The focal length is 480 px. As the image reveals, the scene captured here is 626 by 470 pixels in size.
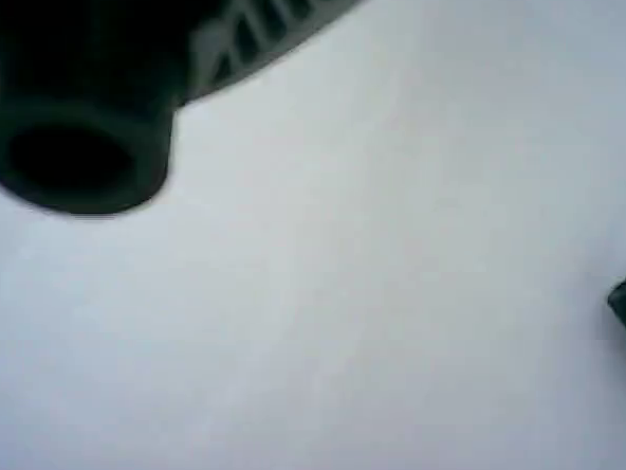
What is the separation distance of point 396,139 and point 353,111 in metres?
0.025

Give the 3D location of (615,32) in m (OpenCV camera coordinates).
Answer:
(0.146, -0.098, 0.235)

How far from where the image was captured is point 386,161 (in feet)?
0.794

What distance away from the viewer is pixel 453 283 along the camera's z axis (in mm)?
256

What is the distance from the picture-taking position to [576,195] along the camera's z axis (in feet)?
0.820

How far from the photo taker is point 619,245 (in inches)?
10.08

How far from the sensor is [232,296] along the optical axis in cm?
25.2

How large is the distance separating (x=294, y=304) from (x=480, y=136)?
0.127m

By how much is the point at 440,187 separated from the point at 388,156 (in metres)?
0.031

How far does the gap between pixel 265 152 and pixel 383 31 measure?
0.080 m

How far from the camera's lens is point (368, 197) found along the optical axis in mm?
245

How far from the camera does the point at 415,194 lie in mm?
246

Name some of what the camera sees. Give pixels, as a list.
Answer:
- black sleeve [72,143]

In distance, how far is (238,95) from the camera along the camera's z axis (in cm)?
23.1

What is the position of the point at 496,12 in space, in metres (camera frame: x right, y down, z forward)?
(0.087, -0.106, 0.231)
